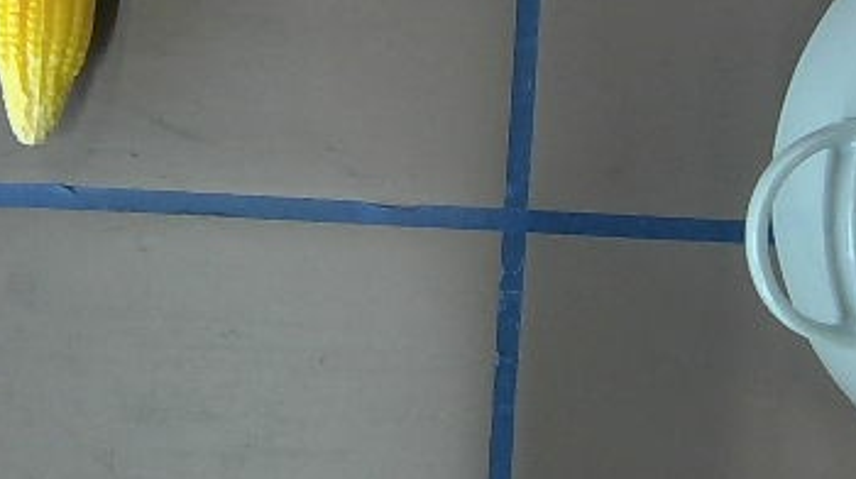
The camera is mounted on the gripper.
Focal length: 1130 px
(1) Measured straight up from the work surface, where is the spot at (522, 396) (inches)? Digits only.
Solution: 0.0
